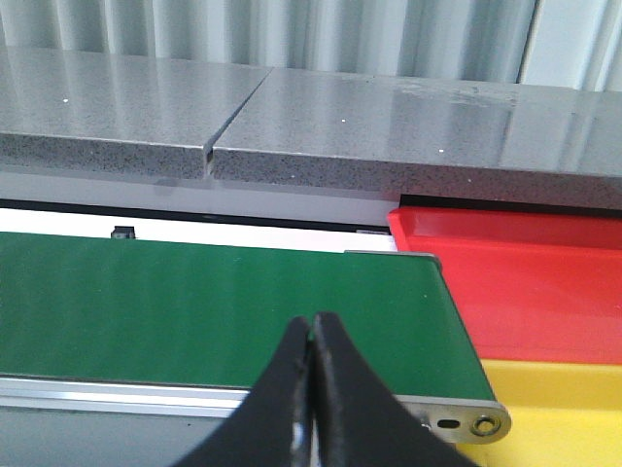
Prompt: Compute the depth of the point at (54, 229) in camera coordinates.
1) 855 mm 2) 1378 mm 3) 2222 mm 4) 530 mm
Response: 4)

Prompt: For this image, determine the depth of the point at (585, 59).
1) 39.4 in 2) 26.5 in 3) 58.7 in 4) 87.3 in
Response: 1)

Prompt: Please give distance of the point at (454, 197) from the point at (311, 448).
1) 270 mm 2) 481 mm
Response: 2)

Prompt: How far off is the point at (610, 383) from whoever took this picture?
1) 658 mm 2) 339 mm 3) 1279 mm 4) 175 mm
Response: 2)

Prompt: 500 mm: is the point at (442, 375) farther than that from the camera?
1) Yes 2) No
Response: 2)

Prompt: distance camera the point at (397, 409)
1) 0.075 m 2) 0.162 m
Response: 1)

